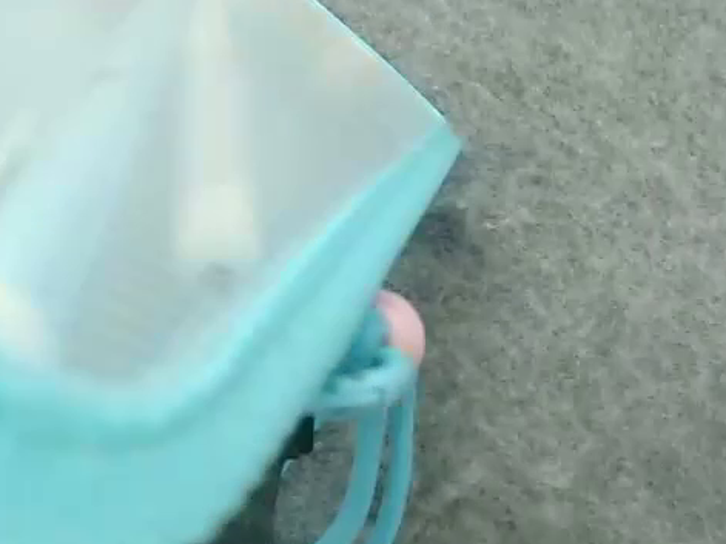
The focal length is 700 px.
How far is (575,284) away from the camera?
21.8 centimetres

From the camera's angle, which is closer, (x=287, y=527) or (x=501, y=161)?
(x=287, y=527)

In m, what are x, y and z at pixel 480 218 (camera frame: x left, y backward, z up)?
(-0.037, -0.219, 0.017)

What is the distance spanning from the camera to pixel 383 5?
235 mm

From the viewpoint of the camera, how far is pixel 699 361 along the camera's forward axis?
0.217 m

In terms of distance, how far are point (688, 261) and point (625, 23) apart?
8.9 centimetres

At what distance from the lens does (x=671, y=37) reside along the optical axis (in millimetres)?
252

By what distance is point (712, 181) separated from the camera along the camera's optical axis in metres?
0.238

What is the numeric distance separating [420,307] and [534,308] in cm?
3.5

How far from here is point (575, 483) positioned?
198 mm

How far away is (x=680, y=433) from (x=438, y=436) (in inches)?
2.86

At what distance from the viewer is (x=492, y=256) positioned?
0.216 m

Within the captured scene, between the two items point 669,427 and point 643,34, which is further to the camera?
point 643,34

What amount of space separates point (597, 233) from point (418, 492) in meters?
0.099

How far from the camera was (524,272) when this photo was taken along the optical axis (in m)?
0.216

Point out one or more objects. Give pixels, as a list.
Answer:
- zipper band (30,504)

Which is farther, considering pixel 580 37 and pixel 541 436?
pixel 580 37

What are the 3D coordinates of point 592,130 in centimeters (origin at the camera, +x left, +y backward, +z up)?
(-7.7, -23.6, 4.8)
